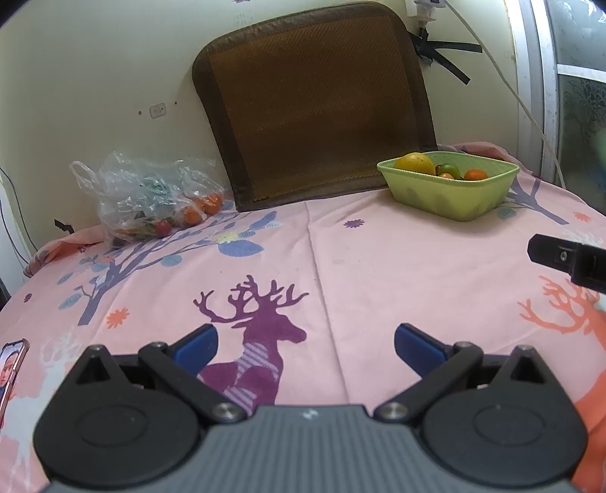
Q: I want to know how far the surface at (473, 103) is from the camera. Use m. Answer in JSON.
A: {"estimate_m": 0.44}
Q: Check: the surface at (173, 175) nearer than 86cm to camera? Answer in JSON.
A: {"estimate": true}
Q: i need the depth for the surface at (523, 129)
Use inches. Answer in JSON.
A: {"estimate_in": 18}
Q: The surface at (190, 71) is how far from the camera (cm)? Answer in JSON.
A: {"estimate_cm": 38}
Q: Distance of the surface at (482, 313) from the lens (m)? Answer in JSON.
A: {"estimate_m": 0.18}
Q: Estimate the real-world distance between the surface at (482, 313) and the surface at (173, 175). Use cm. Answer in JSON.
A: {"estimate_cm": 50}
